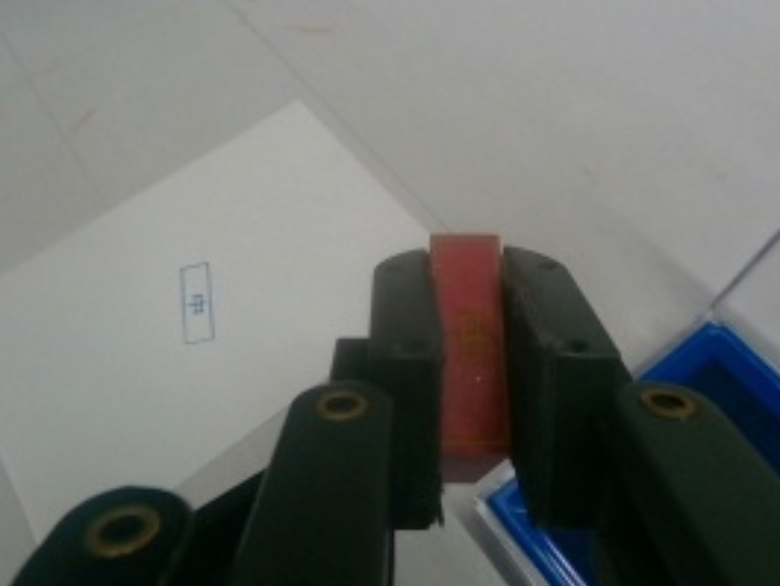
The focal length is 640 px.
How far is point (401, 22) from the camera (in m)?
0.276
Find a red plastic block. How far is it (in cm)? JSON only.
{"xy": [463, 254], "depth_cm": 10.9}
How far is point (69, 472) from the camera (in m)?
0.188
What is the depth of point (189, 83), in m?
0.267
